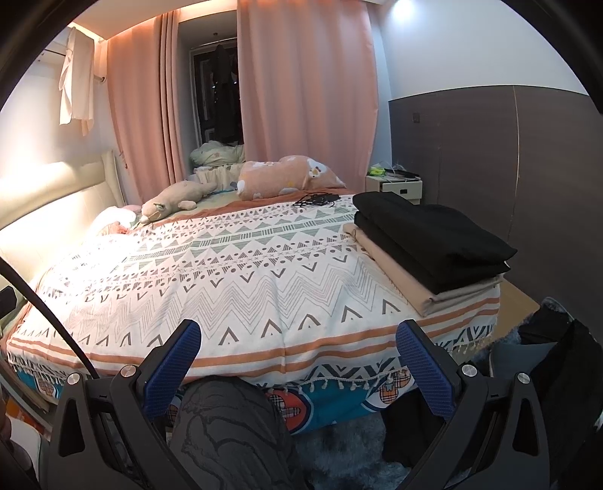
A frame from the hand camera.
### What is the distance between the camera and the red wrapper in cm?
Red wrapper not found

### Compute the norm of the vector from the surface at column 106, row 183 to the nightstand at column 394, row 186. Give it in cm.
About 238 centimeters

